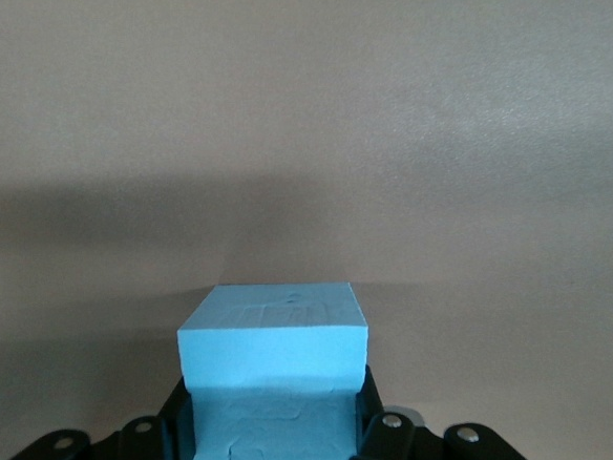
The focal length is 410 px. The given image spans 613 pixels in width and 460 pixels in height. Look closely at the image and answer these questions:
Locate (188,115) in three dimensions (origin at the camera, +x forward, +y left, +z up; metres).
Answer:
(0.175, 0.051, 0.049)

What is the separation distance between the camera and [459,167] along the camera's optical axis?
0.575 feet

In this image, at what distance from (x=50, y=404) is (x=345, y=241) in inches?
6.61

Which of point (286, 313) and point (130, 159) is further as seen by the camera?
point (130, 159)

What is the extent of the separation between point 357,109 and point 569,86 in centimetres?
8.8

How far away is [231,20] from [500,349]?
18.8 cm

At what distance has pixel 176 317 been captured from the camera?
189 millimetres

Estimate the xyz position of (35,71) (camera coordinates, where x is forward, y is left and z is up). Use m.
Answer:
(0.173, 0.117, 0.068)

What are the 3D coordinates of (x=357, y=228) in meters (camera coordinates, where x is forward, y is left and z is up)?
(0.181, -0.023, 0.001)

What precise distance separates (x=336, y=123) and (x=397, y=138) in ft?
0.088

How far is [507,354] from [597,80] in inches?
4.91

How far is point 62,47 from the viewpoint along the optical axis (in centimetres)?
17.2

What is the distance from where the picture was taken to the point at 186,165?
0.584ft

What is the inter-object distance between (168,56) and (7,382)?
176 millimetres

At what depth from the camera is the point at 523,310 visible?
0.185 meters

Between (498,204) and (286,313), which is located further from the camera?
(498,204)

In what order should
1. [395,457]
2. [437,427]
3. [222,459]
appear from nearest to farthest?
[395,457]
[222,459]
[437,427]

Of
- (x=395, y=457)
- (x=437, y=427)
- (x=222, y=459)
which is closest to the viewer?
(x=395, y=457)

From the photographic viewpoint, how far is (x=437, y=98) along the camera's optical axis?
0.560 ft

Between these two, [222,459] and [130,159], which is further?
[130,159]

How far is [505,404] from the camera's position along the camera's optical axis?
192mm

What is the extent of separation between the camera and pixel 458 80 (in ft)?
0.556

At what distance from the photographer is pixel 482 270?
182mm
